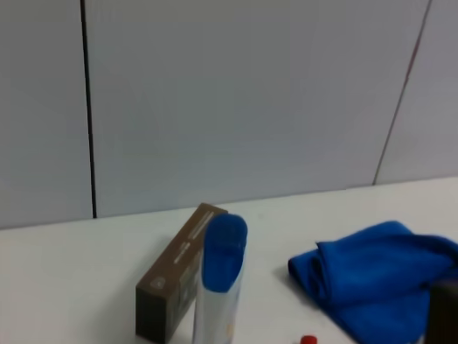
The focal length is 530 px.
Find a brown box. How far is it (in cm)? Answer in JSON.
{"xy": [165, 291], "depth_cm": 48.4}
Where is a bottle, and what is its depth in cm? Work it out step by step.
Location: (225, 233)
Edges: (197, 298), (237, 303)
Apparent span = sqrt((237 - 197)^2 + (303 - 298)^2) = 40 px
True span ≈ 3.2 cm
Depth = focal length * true span / apparent span = 530 * 3.2 / 40 = 42.4 cm
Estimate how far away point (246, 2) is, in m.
0.567
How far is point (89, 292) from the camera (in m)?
0.567
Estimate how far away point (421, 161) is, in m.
0.786
